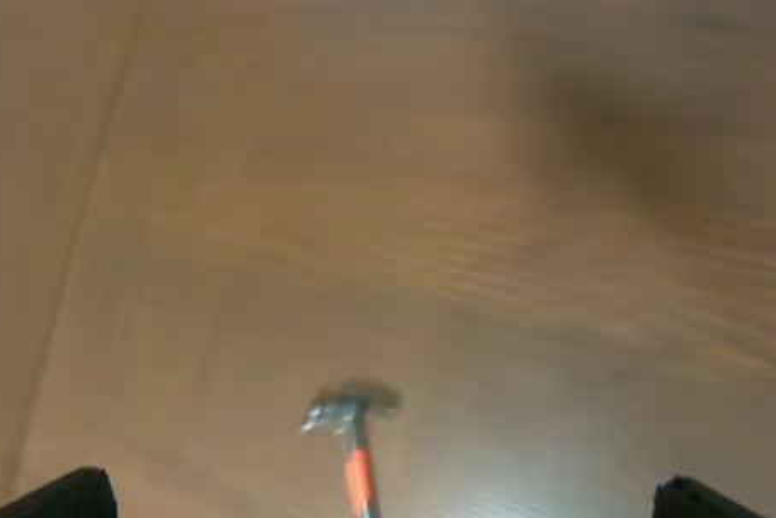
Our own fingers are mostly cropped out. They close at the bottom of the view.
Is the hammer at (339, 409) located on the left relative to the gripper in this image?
Yes.
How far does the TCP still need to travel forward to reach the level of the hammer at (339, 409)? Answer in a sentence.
Looking down the gripper's axis, the fingertips are behind the hammer at (339, 409) by 26.3 cm.
